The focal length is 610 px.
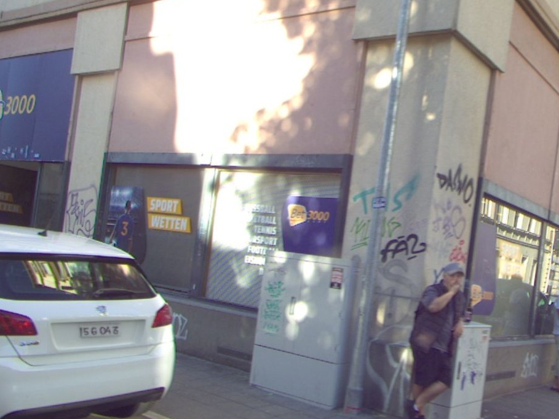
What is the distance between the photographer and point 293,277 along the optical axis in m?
6.63

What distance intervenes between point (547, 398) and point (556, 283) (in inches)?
141

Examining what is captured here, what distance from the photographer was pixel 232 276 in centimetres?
812

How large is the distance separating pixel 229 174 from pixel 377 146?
2.43m

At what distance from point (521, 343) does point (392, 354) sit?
9.53ft

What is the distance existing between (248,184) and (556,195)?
4612 mm

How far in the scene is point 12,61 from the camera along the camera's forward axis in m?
12.6

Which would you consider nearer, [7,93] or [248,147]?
[248,147]

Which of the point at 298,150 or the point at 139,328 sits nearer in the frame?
the point at 139,328

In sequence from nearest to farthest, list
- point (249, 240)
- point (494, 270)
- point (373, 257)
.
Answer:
point (373, 257)
point (494, 270)
point (249, 240)

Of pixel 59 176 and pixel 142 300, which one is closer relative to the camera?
pixel 142 300

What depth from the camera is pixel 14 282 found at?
167 inches

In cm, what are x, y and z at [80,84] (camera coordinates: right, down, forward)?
(-315, -193, 1104)

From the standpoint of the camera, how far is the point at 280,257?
679 cm

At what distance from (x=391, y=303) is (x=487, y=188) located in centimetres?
188

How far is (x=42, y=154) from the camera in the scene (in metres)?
11.5

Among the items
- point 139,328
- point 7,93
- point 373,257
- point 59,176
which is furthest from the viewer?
point 7,93

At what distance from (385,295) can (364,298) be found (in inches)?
15.6

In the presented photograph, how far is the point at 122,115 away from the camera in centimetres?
1007

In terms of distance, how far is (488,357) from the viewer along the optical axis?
20.8ft

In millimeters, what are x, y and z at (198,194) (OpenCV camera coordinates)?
(-1059, -183, 8780)

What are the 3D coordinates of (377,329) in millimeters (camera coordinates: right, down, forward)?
(1034, 1231, 6369)

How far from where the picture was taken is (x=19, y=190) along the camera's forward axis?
14.3 m
